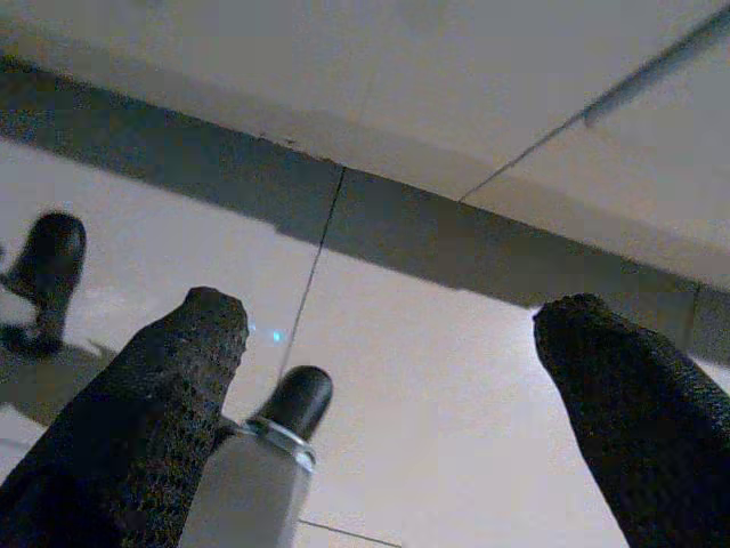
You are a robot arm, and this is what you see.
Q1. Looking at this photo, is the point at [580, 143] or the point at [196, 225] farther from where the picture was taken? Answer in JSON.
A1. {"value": "point at [196, 225]"}

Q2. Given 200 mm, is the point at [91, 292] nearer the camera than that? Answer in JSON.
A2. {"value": false}

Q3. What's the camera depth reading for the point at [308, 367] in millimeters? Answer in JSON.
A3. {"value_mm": 619}

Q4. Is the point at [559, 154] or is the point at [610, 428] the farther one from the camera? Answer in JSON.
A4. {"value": "point at [559, 154]"}

